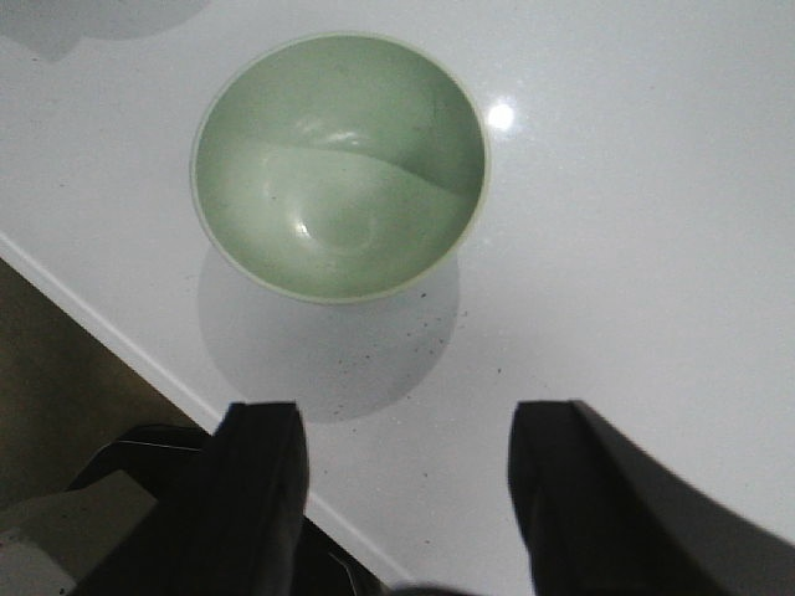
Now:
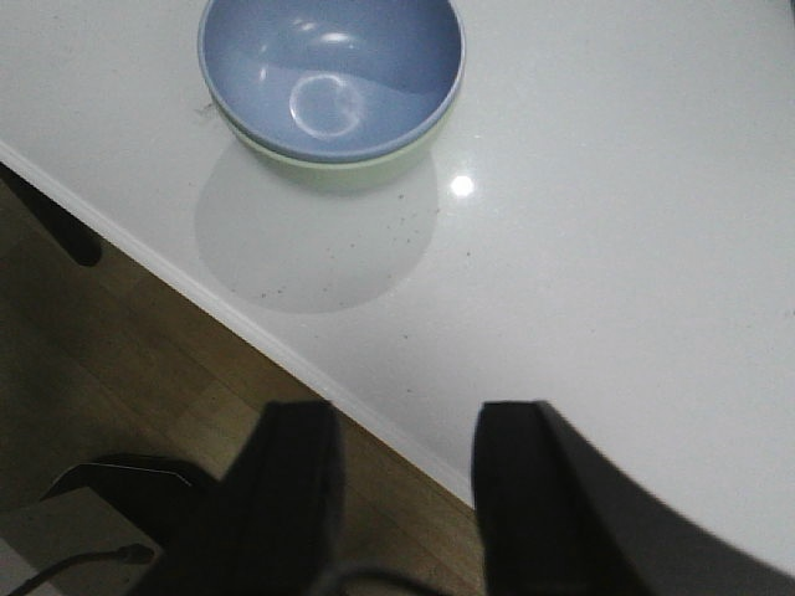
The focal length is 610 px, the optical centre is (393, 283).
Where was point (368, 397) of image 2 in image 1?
[380, 543]
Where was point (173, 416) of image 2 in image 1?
hidden
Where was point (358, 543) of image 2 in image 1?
hidden
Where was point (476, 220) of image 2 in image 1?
[505, 328]
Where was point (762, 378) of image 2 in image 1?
out of view
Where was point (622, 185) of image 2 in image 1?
[677, 286]
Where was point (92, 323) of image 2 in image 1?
hidden
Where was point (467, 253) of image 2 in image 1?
[494, 370]
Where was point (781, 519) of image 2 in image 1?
out of view
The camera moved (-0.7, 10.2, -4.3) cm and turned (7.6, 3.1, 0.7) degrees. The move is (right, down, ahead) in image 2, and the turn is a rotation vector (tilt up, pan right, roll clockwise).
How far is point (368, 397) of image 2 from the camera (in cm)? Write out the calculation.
Match in image 1: (380, 543)
Lens distortion: small
With the camera's turn undone = (380, 543) rotated by (-7.6, -3.1, -0.7) degrees = (349, 646)
Shift in y = 646 - 397 = 249 px
Pixels from centre = 646 - 283 = 363 px
Depth = (focal length * move down - pixels from centre * move ahead) / shift = (610 * 10.2 - 363 * (-4.3)) / 249 = (6222 - (-1560.9)) / 249 = 7782.9 / 249 = 31.3 cm
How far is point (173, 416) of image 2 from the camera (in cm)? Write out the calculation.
Match in image 1: hidden, so can't triangulate
Estimated depth ≈ 110.1 cm
